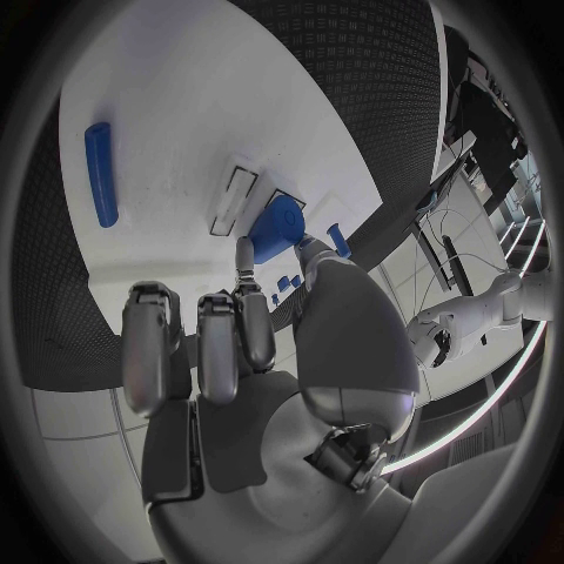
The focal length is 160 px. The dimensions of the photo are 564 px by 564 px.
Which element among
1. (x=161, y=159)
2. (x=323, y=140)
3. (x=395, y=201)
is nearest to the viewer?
(x=161, y=159)

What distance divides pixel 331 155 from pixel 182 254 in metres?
0.17

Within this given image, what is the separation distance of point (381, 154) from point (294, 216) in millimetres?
157

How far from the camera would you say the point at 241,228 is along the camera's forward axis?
0.14m

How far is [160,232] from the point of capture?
0.11 metres

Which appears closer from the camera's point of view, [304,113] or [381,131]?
[304,113]

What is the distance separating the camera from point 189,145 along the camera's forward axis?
0.07 meters

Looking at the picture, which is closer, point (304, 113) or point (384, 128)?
point (304, 113)

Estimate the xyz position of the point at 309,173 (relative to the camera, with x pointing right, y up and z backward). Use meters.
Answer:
(0.030, 0.083, -0.136)

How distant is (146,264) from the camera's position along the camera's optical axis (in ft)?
0.39

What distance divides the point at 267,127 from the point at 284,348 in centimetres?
149.4

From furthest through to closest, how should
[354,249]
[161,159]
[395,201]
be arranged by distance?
[354,249] → [395,201] → [161,159]

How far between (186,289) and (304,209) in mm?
162

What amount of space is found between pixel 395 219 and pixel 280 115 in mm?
477

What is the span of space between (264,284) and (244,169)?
0.656ft

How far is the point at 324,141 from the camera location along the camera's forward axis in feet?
0.37

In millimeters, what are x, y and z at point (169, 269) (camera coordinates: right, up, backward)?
(-113, 10, -142)

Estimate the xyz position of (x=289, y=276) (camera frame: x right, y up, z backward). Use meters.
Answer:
(0.022, 0.008, -0.305)

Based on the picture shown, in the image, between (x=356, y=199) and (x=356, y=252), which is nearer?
(x=356, y=199)

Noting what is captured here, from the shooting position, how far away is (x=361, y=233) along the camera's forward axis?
333mm

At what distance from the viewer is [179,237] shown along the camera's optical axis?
12.3cm

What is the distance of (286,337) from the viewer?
1.46 m

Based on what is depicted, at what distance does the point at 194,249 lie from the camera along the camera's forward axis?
0.472ft
